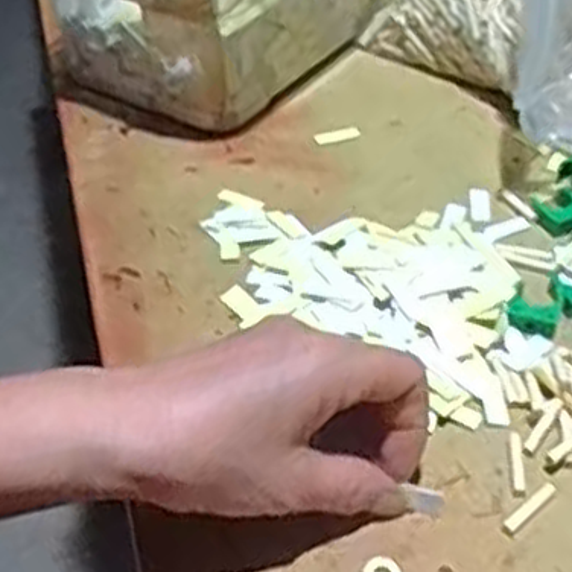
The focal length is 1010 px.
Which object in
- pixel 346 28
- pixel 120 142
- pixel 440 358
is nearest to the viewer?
pixel 440 358

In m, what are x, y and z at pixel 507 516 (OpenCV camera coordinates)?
(0.086, 0.089, 0.406)

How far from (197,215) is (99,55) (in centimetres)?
14.9

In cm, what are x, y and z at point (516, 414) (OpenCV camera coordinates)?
(9.8, 5.4, 44.2)

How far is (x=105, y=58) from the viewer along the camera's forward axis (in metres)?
0.63

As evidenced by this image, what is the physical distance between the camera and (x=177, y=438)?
343 mm

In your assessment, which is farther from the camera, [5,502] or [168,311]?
[168,311]

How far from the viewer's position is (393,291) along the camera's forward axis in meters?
0.49

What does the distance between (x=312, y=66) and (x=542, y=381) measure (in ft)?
0.97

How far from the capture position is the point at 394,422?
0.40 meters

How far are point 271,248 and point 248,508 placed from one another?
0.19 metres

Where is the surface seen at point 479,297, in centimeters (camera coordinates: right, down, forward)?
(9.1, 0.5, 48.4)

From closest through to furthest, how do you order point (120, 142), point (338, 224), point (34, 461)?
point (34, 461), point (338, 224), point (120, 142)

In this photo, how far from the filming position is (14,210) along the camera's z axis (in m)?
1.72

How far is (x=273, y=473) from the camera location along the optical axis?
1.176 feet

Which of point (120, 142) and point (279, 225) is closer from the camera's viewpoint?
point (279, 225)

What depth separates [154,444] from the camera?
34.1cm

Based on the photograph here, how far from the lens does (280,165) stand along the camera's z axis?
58.9cm

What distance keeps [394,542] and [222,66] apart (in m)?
0.30

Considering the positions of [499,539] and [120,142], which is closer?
[499,539]

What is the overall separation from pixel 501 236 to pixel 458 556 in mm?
200

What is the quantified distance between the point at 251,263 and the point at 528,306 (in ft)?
0.45

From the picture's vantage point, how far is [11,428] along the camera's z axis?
33.2cm
